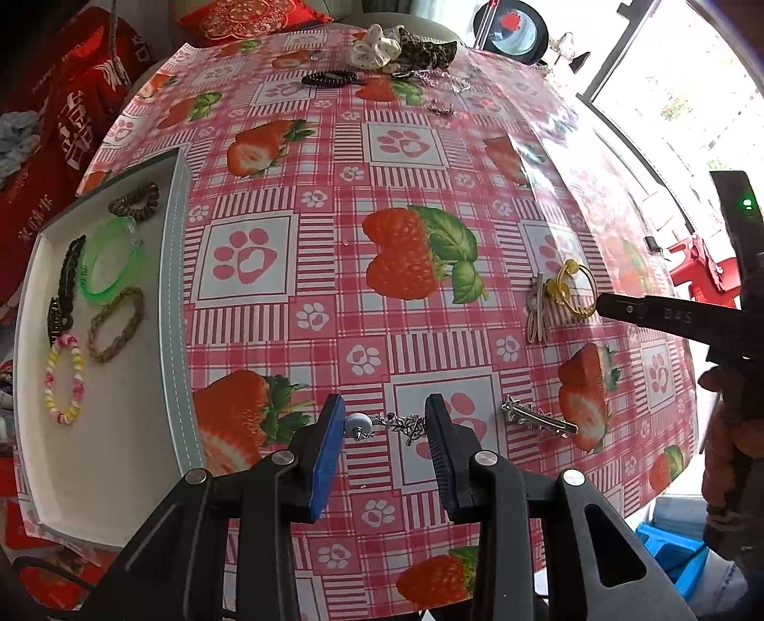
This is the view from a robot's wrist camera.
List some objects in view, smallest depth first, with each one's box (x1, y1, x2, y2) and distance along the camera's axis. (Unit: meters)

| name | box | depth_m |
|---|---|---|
| silver hair clip | [501, 396, 578, 438] | 0.172 |
| gold bracelet | [545, 258, 598, 320] | 0.202 |
| black bracelet | [301, 70, 364, 88] | 0.258 |
| silver hair clip | [427, 100, 455, 116] | 0.272 |

